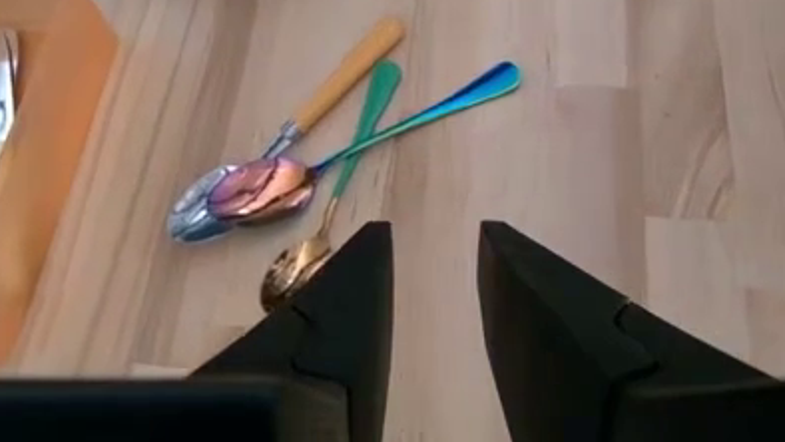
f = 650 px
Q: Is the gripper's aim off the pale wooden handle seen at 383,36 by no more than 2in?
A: yes
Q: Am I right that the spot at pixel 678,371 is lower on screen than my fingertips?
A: yes
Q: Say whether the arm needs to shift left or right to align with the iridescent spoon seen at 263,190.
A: left
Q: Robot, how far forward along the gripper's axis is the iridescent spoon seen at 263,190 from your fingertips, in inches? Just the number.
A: 9.5
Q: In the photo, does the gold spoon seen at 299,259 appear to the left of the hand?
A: yes
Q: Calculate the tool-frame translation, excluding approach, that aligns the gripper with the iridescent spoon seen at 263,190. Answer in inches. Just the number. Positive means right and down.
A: [-3.0, 3.7]
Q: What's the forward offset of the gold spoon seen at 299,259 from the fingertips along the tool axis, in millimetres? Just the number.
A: 218
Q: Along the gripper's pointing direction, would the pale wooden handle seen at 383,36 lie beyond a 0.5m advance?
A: no
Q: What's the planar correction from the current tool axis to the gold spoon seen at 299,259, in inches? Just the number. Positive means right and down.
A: [-2.1, 5.0]
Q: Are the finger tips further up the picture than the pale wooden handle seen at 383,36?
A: no
